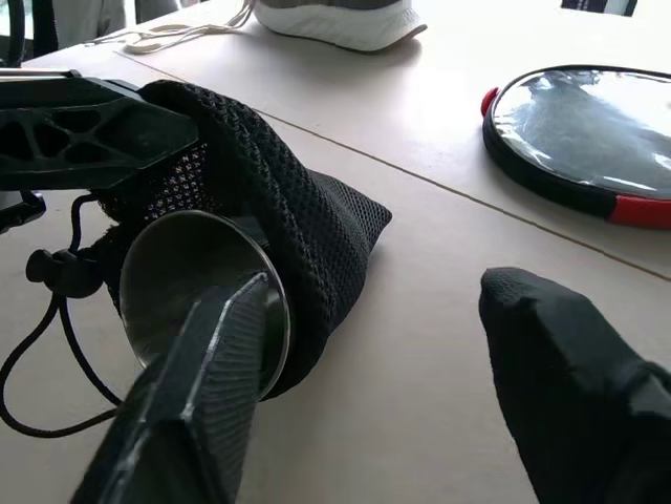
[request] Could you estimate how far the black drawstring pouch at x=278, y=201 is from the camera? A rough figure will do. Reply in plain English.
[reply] Around 12 centimetres.
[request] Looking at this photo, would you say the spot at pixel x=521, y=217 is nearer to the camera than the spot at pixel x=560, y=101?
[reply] yes
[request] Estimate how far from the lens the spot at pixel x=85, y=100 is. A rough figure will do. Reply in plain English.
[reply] 11 centimetres, roughly.
